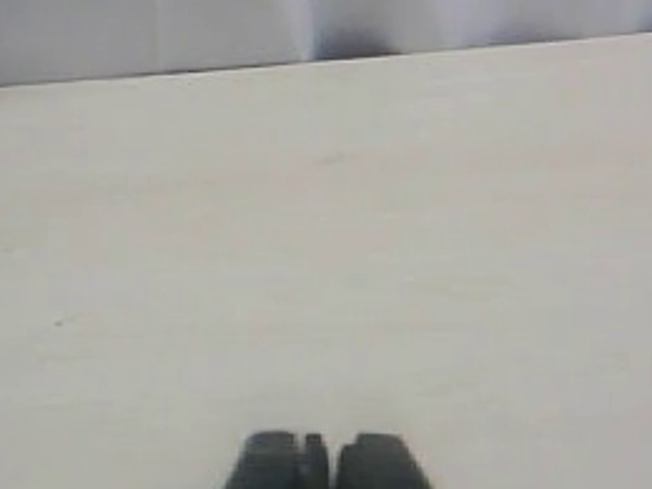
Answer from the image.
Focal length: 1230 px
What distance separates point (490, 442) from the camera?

42.3 cm from the camera.

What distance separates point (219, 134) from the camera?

64.3 cm from the camera.

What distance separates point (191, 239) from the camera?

55.5 cm from the camera.

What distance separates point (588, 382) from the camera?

44.6 cm from the camera.

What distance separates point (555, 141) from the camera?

60.4 cm from the camera.

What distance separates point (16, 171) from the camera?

62.8 cm from the camera.

